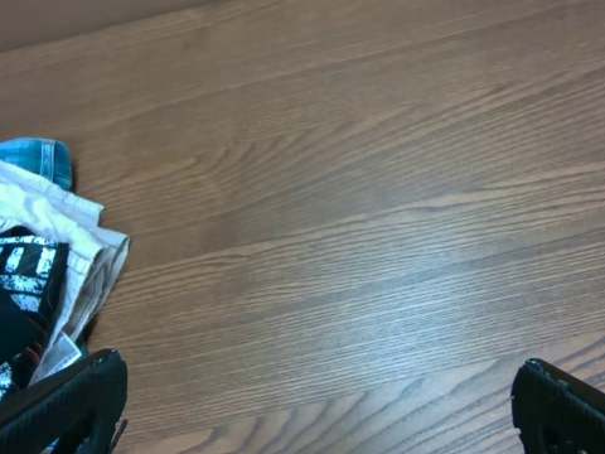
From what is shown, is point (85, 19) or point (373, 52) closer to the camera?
point (373, 52)

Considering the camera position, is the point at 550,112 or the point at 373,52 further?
the point at 373,52

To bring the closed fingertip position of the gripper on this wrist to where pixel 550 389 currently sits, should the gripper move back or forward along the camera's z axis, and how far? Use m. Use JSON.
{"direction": "back", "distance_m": 0.017}

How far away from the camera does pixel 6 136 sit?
522 mm

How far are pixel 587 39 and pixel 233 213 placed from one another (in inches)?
18.49

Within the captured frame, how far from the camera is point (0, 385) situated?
0.316 meters

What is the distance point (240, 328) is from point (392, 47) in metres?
0.382

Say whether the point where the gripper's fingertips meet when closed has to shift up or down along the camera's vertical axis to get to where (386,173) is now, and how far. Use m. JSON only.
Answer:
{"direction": "up", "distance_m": 0.091}

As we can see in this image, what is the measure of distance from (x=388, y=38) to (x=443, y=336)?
1.215ft

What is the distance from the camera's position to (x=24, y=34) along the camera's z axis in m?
0.579

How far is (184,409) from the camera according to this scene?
0.362 metres

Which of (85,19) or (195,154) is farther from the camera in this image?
(85,19)

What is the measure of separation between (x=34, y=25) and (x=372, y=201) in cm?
52.3

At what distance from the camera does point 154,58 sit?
1.796ft

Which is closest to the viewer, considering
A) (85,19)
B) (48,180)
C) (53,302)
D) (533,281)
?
(53,302)

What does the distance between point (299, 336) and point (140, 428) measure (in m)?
0.158

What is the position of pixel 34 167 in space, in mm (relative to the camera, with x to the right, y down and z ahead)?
(-275, -62, 433)

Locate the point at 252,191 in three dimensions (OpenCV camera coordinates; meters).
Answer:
(-0.053, -0.039, 0.445)

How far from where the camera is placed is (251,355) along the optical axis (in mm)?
374

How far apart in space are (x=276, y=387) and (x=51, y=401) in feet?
1.012

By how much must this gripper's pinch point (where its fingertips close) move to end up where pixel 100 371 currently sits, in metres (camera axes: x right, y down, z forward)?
(-0.046, -0.004, -0.008)

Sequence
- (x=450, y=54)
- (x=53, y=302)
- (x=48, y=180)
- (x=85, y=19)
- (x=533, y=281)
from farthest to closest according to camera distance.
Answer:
(x=85, y=19), (x=450, y=54), (x=48, y=180), (x=533, y=281), (x=53, y=302)

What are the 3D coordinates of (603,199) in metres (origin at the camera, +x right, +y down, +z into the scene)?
(0.300, -0.027, 0.390)

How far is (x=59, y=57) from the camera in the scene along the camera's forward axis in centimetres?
57.2

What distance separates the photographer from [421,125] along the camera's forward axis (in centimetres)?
45.3

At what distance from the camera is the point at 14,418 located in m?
0.065

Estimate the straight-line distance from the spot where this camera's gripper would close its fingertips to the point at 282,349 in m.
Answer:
0.288
